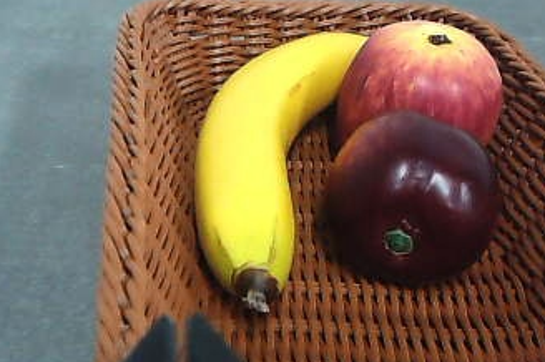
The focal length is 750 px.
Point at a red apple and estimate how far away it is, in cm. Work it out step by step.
Pixel: (429, 68)
Opposite edges: (343, 84), (501, 81)
Span in the image = √((501 - 343)² + (84 - 81)²) = 158 px
Physical span ≈ 6.6 cm
Distance from the camera = focal length × physical span / span in the image = 750 × 6.6 / 158 = 31.3 cm
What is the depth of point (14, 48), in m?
0.47
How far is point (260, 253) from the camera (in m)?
0.25
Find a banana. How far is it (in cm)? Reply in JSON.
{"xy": [260, 110], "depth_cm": 32.0}
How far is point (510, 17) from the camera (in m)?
0.57
